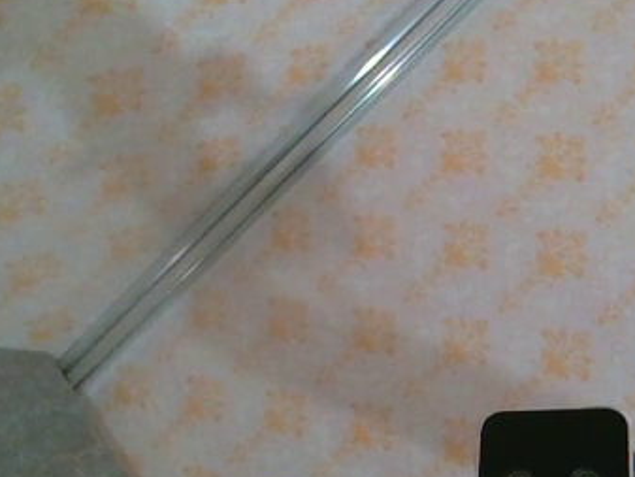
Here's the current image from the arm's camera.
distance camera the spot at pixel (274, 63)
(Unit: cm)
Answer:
70.8 cm
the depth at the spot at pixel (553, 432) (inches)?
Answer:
7.6 in
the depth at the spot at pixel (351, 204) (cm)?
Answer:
76.8 cm
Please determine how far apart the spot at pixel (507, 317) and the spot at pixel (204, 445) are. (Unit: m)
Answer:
0.344 m
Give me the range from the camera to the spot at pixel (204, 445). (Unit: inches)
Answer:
30.6 in
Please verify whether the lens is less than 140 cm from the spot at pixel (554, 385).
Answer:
Yes
